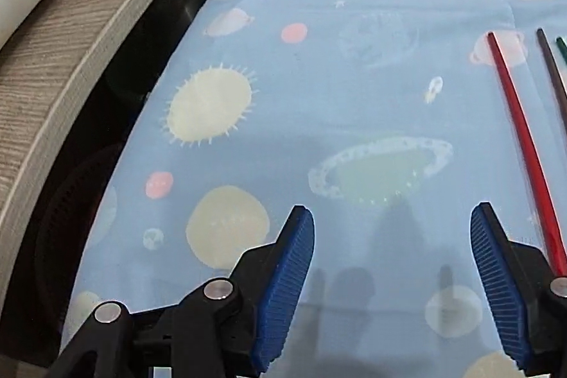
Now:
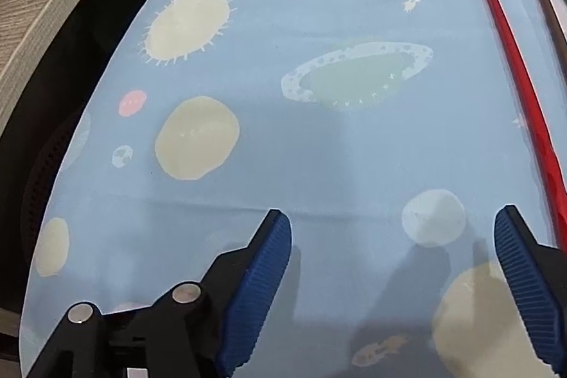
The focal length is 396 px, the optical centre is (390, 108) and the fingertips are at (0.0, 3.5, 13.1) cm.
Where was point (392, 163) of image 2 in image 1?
[415, 260]
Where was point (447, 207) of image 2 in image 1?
[465, 302]
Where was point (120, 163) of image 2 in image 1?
[151, 246]
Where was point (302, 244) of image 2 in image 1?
[330, 333]
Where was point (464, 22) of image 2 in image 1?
[482, 115]
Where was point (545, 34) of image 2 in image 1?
[559, 125]
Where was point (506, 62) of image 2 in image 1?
[521, 157]
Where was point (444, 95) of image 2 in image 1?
[463, 193]
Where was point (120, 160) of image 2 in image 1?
[151, 242]
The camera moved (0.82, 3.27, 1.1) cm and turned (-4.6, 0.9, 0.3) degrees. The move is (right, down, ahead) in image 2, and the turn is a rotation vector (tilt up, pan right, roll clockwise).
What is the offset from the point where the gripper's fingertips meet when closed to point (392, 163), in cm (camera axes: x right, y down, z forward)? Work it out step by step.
Same point in image 1: (415, 260)
Lens distortion: too large to triangulate
Depth by eye ≈ 16.5 cm
Right of the camera = (x - centre x) * depth / focal length = (392 - 390) * 16.5 / 396 = 0.1 cm
Down from the camera = (y - centre y) * depth / focal length = (163 - 108) * 16.5 / 396 = 2.3 cm
From the fingertips = (right, down, depth) - fingertips = (0.1, 2.3, 16.5) - (0.0, 3.5, 13.1) = (0.1, -1.2, 3.4) cm
Between the fingers? no
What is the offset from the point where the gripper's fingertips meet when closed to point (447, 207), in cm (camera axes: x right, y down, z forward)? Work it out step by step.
Same point in image 1: (465, 302)
Lens distortion: too large to triangulate
Depth by eye ≈ 15.2 cm
Right of the camera = (x - centre x) * depth / focal length = (447 - 390) * 15.2 / 396 = 2.2 cm
Down from the camera = (y - centre y) * depth / focal length = (207 - 108) * 15.2 / 396 = 3.8 cm
From the fingertips = (right, down, depth) - fingertips = (2.2, 3.8, 15.2) - (0.0, 3.5, 13.1) = (2.2, 0.3, 2.1) cm
Between the fingers? no
